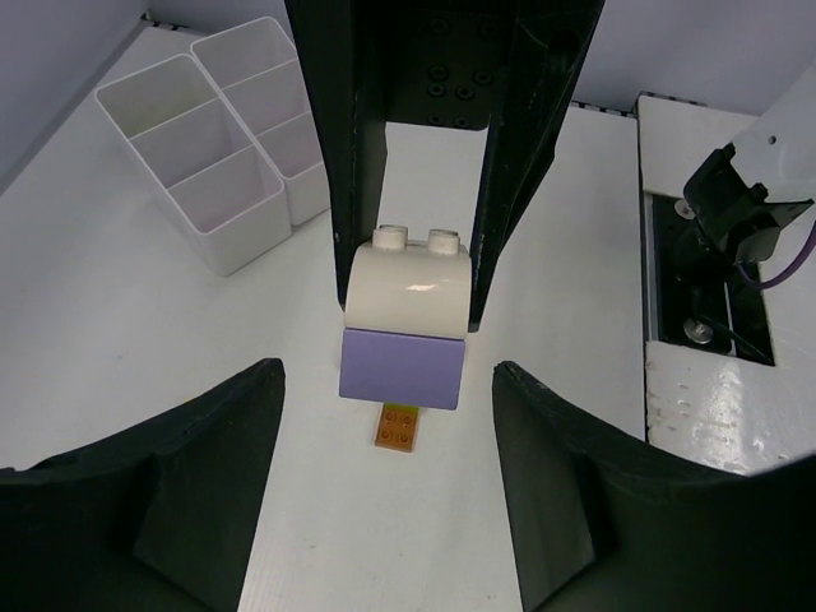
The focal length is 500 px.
Query: How far ahead of the fingertips is the white divided tray near 213,184, measured along the gripper's pointing direction? Answer in a sentence.
Result: I'd say 30.7 cm.
Query: What's the left-right separation from the fingertips to the white divided tray near 213,184? Answer in a sentence.
Result: It's 17.4 cm to the left.
